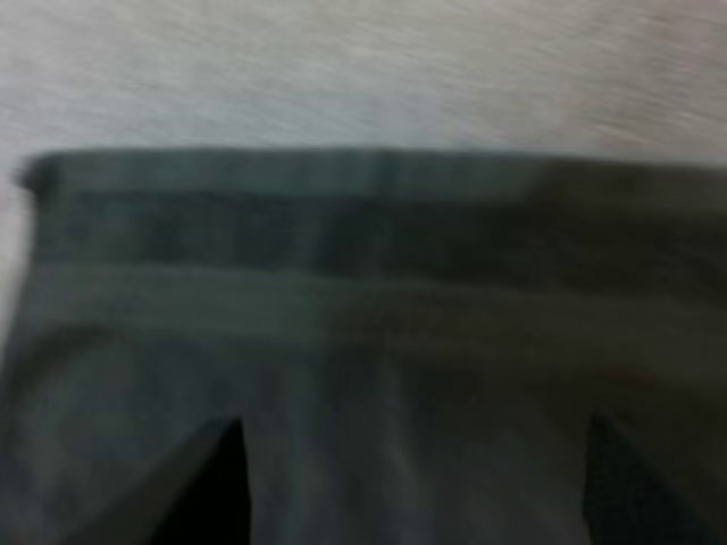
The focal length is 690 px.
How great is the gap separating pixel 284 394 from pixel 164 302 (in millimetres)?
66

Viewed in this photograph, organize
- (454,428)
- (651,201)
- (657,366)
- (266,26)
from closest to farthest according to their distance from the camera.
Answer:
(454,428) → (657,366) → (651,201) → (266,26)

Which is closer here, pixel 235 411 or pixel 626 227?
pixel 235 411

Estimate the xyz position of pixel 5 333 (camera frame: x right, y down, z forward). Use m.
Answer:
(-0.147, 0.020, 0.279)

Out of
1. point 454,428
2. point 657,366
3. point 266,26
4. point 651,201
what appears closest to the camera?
point 454,428

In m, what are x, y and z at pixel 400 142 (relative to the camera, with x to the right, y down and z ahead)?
(0.010, -0.050, 0.247)

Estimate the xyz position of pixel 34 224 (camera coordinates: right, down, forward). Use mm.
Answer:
(-137, -24, 284)

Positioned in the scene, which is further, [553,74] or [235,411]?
[553,74]

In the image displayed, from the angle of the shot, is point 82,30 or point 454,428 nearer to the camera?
point 454,428

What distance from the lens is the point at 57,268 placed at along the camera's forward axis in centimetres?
27.8

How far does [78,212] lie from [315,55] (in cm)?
11.4

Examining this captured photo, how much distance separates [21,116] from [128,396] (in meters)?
0.131

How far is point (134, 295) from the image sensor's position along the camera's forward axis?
25.8 cm

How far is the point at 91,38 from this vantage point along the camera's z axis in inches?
11.28

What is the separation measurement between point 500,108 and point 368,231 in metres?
0.062

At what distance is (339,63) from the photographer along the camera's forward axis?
256mm

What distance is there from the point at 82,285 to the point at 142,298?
0.134 feet

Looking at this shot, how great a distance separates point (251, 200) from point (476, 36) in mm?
100

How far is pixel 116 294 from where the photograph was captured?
267mm

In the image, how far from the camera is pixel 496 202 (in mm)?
235

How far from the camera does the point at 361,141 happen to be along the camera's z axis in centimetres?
25.1

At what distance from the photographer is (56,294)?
0.902 ft

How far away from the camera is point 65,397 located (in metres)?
0.266
